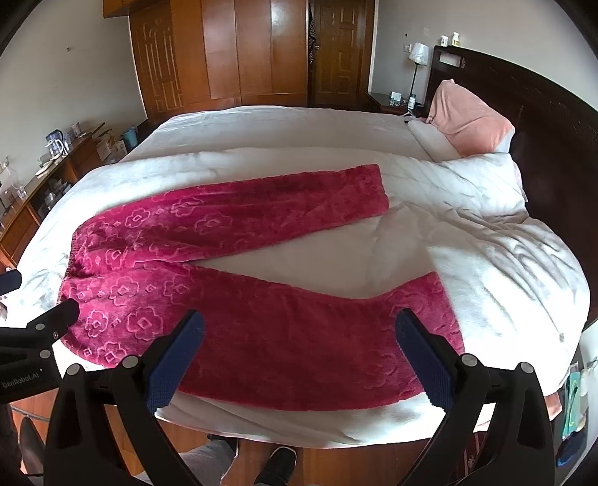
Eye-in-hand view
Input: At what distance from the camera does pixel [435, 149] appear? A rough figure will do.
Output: The depth is 97 centimetres.
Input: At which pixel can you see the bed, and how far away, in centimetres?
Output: [492, 262], 35 centimetres
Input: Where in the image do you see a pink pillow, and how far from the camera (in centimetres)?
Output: [470, 120], 81 centimetres
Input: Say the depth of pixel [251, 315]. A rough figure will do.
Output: Depth: 38 centimetres.
